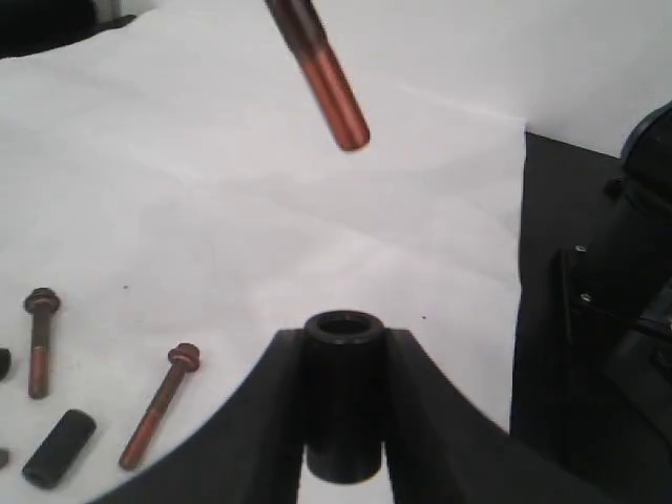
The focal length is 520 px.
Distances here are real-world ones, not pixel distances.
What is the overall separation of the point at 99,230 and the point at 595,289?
39.5 cm

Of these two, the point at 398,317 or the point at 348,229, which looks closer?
the point at 398,317

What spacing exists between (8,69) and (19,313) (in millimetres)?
371

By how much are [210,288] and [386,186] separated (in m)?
0.222

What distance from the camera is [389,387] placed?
10.2cm

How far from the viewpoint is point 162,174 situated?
0.468m

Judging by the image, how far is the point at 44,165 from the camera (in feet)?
1.468

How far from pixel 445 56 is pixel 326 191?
0.327 m

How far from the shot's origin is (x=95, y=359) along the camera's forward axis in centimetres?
30.7

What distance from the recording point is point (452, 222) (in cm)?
48.9

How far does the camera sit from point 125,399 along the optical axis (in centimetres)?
29.1

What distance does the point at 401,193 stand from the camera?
1.683ft

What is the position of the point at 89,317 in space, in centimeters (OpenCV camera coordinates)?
(-15.6, 5.6, 33.0)

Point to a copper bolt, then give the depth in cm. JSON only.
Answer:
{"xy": [334, 92], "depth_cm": 10.7}

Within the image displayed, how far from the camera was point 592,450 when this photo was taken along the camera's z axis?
317mm

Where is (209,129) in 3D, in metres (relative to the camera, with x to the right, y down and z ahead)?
(-0.133, -0.105, 0.545)

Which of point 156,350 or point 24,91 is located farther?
point 24,91

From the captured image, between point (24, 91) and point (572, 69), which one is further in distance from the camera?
point (572, 69)

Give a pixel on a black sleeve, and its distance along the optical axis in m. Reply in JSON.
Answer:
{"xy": [343, 420], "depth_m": 0.106}
